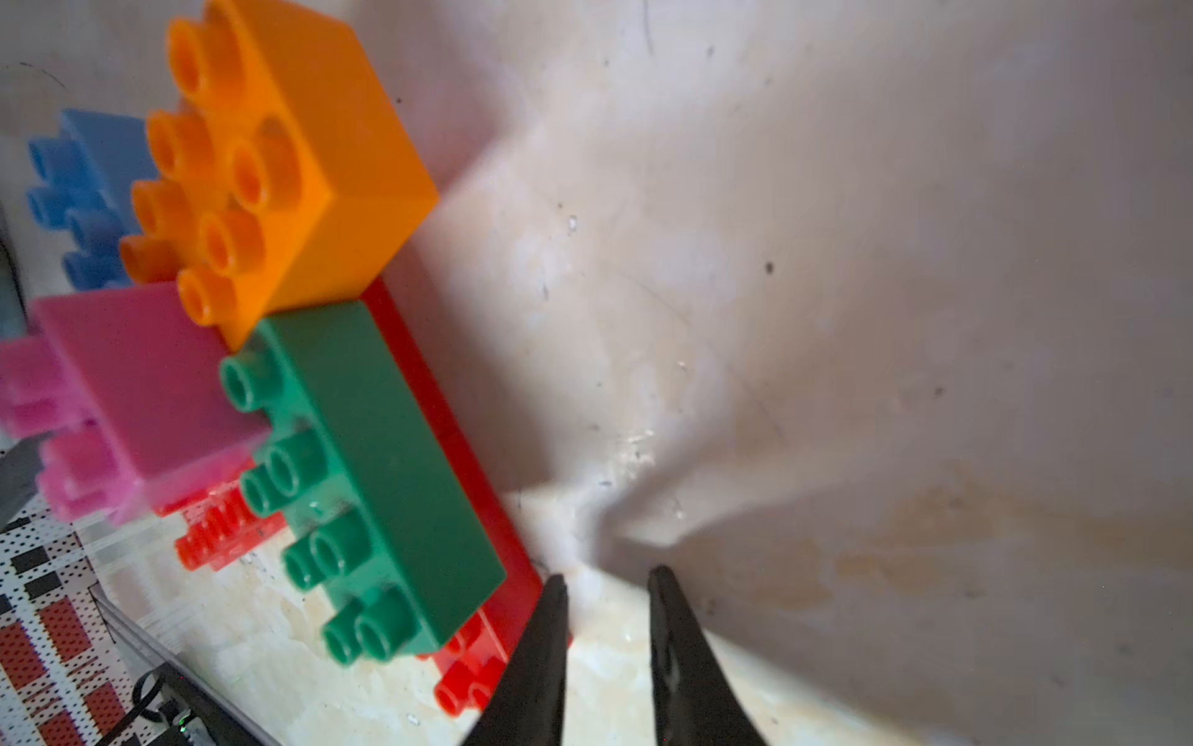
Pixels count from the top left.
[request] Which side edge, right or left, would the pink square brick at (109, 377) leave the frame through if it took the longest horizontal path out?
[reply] right
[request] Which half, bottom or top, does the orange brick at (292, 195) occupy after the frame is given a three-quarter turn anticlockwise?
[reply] top
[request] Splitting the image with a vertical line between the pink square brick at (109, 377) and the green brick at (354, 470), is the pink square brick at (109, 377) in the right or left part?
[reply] left
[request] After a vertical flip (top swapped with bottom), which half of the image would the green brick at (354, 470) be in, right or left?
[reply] left
